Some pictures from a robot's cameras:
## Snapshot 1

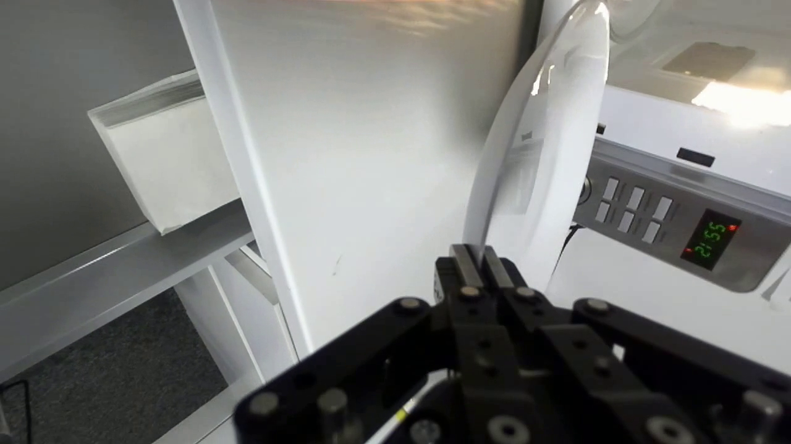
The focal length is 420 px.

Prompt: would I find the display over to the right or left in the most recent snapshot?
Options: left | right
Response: right

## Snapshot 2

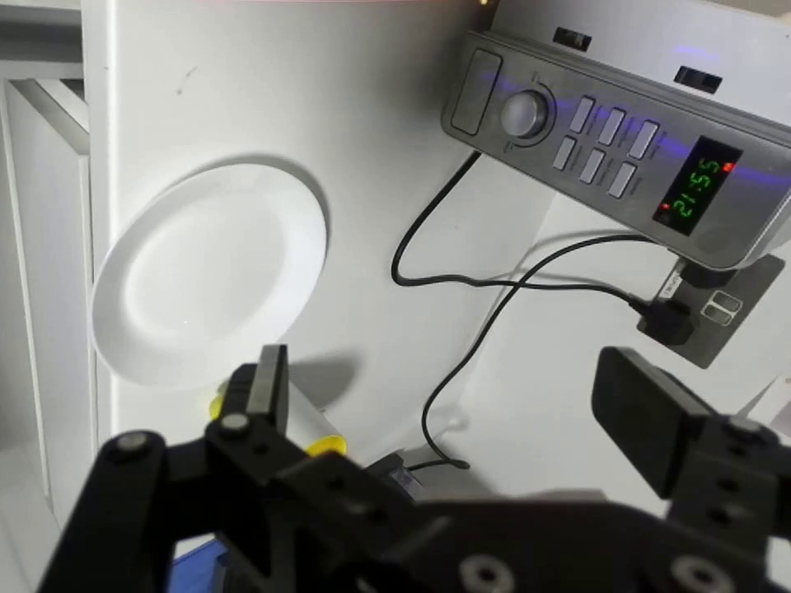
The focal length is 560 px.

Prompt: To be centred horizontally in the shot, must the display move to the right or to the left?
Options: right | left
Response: left

